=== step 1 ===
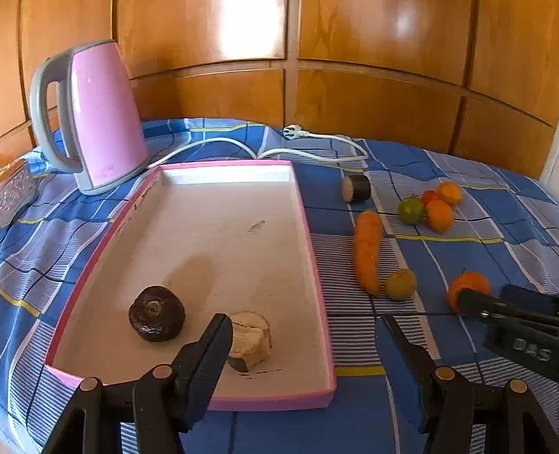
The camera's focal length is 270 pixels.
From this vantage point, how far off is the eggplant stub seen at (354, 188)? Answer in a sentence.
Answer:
The camera is separated from the eggplant stub seen at (354, 188) by 31.2 cm.
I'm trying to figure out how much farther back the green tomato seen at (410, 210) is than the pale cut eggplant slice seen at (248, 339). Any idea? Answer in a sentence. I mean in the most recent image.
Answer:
Depth-wise, the green tomato seen at (410, 210) exceeds the pale cut eggplant slice seen at (248, 339) by 13.7 cm.
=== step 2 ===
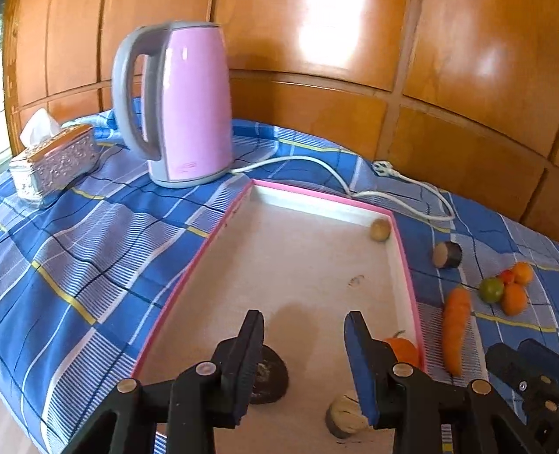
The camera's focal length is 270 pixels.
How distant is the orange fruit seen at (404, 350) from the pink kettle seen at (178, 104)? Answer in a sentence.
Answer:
A straight line from the pink kettle seen at (178, 104) to the orange fruit seen at (404, 350) would be 36.3 cm long.
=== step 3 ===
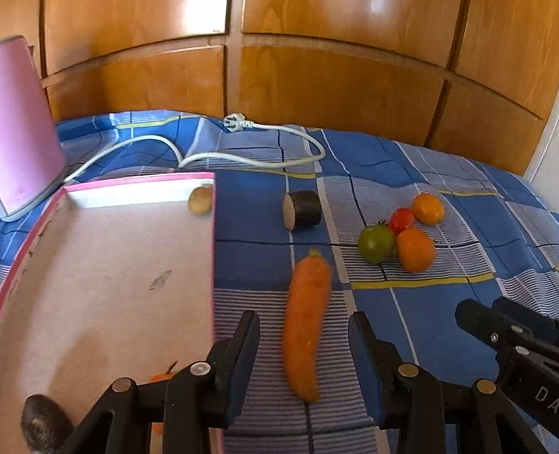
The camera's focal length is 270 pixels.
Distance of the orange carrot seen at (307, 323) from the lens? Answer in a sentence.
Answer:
The orange carrot seen at (307, 323) has a depth from the camera of 15.3 cm.
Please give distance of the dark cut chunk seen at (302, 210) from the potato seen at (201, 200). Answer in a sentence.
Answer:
The straight-line distance between the dark cut chunk seen at (302, 210) and the potato seen at (201, 200) is 9.5 cm.
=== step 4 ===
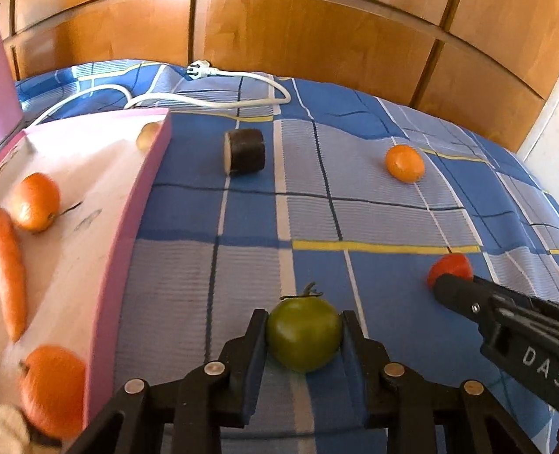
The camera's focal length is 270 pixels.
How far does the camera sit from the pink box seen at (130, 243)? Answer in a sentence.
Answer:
From the viewpoint of this photo, the pink box seen at (130, 243) is 13.7 cm away.
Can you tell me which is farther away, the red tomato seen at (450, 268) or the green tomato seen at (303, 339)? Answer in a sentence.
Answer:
From the camera's viewpoint, the farther of the red tomato seen at (450, 268) and the green tomato seen at (303, 339) is the red tomato.
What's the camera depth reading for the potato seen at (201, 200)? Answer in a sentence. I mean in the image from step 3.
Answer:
From where the picture was taken, the potato seen at (201, 200) is about 24.7 cm away.
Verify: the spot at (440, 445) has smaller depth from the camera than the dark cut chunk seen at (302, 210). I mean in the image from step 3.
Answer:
yep
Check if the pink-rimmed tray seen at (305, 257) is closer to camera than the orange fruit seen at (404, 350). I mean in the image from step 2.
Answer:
nope
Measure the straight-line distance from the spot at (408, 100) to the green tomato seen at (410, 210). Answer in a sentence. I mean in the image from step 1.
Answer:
The distance of the spot at (408, 100) from the green tomato seen at (410, 210) is about 33.7 cm.
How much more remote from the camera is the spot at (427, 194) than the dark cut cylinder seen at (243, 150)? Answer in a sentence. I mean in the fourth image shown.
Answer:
The difference in camera distance, the spot at (427, 194) minus the dark cut cylinder seen at (243, 150), is 3.9 cm.
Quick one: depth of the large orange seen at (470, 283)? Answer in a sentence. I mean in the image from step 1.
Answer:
The distance between the lens and the large orange seen at (470, 283) is 17.1 cm.
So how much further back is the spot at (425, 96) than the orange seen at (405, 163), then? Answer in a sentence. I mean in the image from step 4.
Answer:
The spot at (425, 96) is more remote from the camera than the orange seen at (405, 163) by 18.1 cm.
